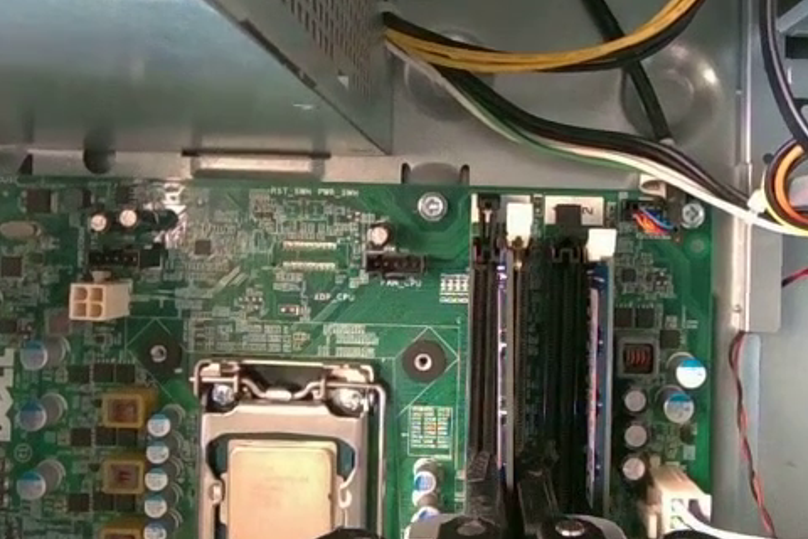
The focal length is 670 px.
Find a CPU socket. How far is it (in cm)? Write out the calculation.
Position in the image: (280, 482)
Endpoints: (200, 475), (383, 470)
Size in the image = sqrt((383 - 200)**2 + (475 - 470)**2) = 183 px
True size ~ 5.0 cm
Distance = focal length * true size / size in the image = 670 * 5.0 / 183 = 18.3 cm
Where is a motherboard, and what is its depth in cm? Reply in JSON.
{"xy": [318, 263], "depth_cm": 18.8}
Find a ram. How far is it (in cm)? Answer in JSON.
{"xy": [505, 347], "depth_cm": 16.7}
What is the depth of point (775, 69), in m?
0.132
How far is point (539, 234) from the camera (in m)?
0.173
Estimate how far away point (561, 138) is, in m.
0.184
